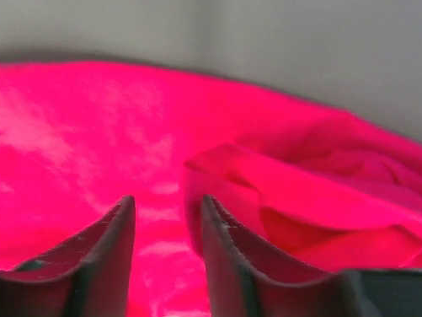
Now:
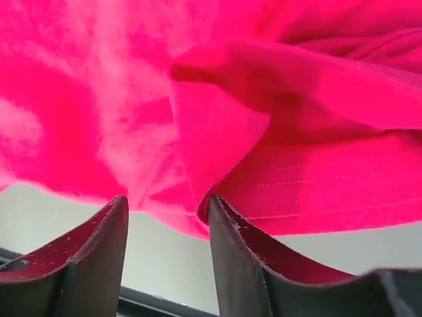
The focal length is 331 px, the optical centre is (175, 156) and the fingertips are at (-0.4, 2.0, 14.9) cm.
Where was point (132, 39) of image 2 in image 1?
[113, 183]
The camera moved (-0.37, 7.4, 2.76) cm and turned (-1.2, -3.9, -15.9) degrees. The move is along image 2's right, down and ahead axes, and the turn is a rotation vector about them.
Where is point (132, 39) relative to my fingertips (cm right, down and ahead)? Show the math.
Match in image 1: (113, 183)
Lens distortion: small
Without the rotation = (113, 183) rotated by (1.2, 3.9, 15.9) degrees = (132, 161)
Parallax in y = 161 - 39 = 122 px
Pixels from centre = 161 - 156 = 5 px
Depth = (focal length * move down - pixels from centre * move ahead) / parallax = (331 * 7.4 - 5 * 2.76) / 122 = (2449.4 - 13.8) / 122 = 2435.6 / 122 = 20.0 cm
Right of the camera = (x - centre x) * depth / focal length = (132 - 175) * 20.0 / 331 = -2.6 cm
Down from the camera = (y - centre y) * depth / focal length = (39 - 156) * 20.0 / 331 = -7.1 cm
Offset = (right, down, depth) - fingertips = (-2.6, -7.1, 20.0) - (-0.4, 2.0, 14.9) = (-2.2, -9.1, 5.1) cm
Between the fingers? no
